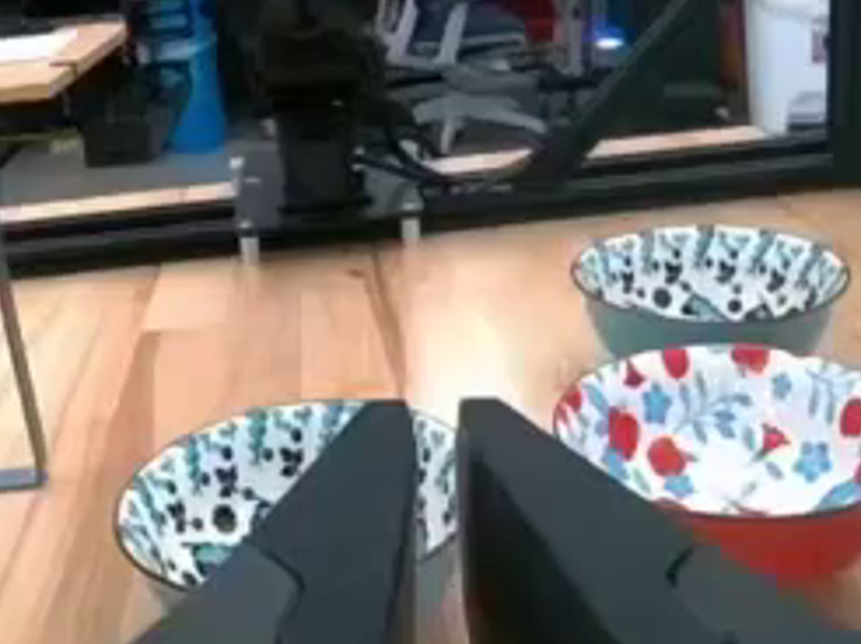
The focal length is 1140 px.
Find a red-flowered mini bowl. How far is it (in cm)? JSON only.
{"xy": [761, 439], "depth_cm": 42.5}
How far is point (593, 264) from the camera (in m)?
0.531
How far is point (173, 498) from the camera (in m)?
0.388
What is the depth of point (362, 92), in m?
0.746
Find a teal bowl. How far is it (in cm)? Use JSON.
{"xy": [684, 285], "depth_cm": 53.9}
